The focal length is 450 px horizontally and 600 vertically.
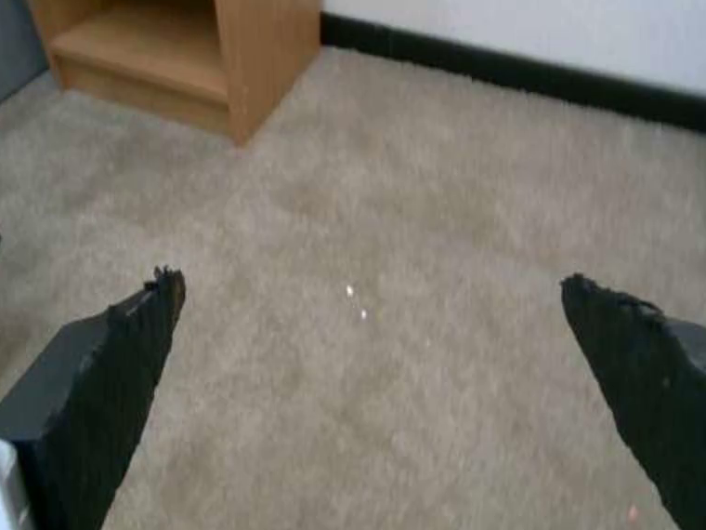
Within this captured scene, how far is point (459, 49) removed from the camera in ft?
2.83

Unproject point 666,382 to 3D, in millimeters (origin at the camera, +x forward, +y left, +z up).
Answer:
(91, -62, -18)

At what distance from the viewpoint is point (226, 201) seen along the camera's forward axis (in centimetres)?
66.0

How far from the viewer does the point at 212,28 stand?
0.84m

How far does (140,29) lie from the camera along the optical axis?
83.4 cm

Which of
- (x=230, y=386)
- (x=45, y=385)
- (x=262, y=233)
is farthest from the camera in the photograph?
(x=262, y=233)

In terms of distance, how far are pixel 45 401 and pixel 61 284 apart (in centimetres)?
58.2

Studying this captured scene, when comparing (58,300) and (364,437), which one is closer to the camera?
(364,437)

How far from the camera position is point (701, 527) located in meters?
0.08

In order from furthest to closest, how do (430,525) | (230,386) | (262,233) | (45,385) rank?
(262,233) > (230,386) > (430,525) > (45,385)

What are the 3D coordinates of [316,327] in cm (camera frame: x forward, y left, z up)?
(52.9, 4.3, -5.5)

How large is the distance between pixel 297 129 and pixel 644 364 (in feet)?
2.36

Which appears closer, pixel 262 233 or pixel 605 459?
pixel 605 459

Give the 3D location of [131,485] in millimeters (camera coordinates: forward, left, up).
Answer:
(415, 209, -156)

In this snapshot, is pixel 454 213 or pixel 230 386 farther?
pixel 454 213

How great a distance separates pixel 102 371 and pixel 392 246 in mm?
538

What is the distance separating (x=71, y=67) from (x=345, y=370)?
69.1 cm

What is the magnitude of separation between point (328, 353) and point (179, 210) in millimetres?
293

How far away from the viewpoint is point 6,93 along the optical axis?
80.6cm

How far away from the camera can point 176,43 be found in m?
0.81

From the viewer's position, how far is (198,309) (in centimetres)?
54.2

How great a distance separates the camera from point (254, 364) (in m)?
0.50

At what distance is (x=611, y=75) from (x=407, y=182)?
40.3cm
